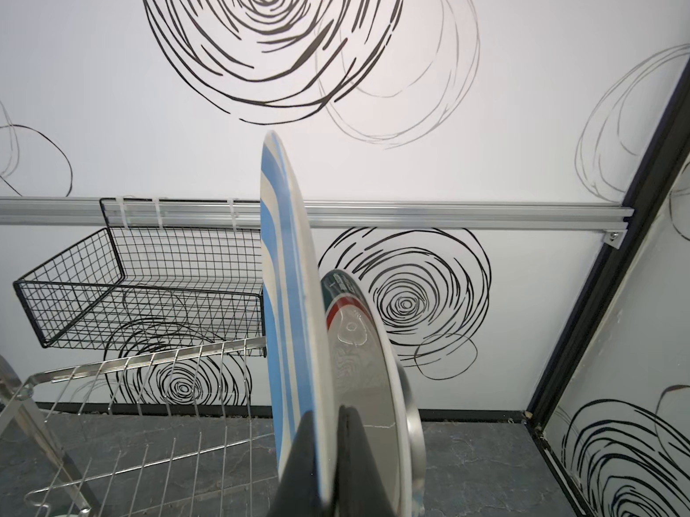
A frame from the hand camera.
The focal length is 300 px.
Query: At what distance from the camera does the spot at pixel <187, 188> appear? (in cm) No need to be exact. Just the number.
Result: 44
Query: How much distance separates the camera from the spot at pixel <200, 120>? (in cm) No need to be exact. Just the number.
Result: 40
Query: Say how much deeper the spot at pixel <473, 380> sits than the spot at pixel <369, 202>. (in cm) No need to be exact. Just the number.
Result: 19
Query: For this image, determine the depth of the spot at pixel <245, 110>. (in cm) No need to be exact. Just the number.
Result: 39
